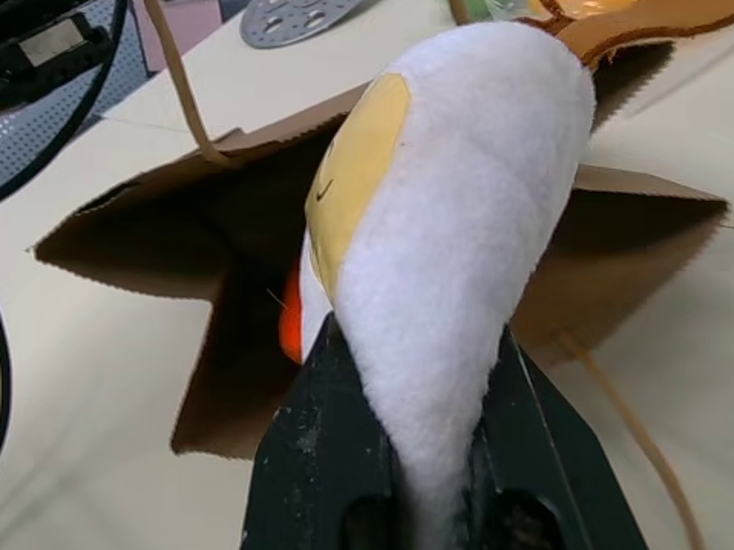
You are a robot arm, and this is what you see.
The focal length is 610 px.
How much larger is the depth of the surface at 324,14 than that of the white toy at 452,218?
About 541 millimeters.
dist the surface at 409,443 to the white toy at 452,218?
About 24 millimeters.
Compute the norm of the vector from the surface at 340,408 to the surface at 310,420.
About 3 millimeters.
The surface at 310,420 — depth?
About 63 millimeters.
